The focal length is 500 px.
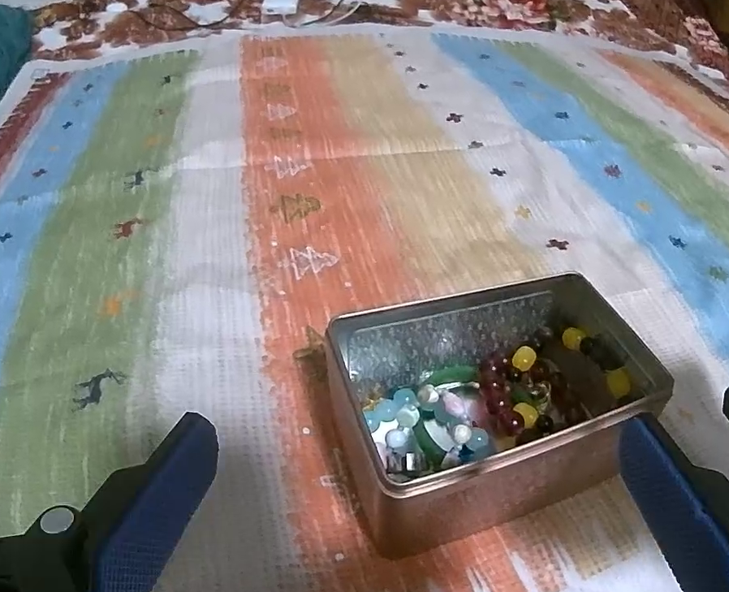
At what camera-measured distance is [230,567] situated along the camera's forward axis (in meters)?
0.20

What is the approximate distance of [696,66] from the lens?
34.19 inches

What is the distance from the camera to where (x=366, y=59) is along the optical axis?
0.66 m

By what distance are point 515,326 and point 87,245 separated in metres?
0.32

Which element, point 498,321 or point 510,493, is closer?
point 510,493

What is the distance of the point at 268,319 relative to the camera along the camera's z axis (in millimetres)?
308

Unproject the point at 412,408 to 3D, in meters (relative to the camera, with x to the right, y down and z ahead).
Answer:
(0.023, 0.055, 0.237)

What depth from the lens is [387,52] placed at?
2.257 feet

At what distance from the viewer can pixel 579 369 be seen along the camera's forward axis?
253mm

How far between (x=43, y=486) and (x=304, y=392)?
159 mm

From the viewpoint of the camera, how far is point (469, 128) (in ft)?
1.68

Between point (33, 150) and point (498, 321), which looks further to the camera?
point (33, 150)

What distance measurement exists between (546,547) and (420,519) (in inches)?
2.98

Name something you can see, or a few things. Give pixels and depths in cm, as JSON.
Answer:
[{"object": "striped cloth", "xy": [101, 248], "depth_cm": 35.3}, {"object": "tin", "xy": [494, 408], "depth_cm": 24.6}]

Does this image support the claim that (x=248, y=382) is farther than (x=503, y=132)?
No

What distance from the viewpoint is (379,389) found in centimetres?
26.4

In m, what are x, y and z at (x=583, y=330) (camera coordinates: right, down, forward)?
(0.119, 0.019, 0.254)

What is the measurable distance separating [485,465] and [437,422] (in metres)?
0.06
